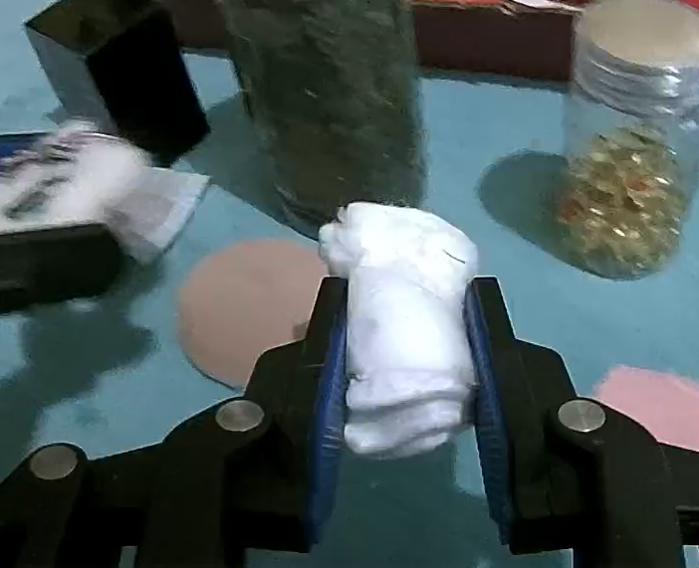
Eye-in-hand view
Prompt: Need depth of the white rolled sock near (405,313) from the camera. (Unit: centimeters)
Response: About 10.2 cm

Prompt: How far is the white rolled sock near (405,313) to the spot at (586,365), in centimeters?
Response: About 8.6 cm

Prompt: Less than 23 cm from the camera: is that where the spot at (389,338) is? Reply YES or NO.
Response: YES

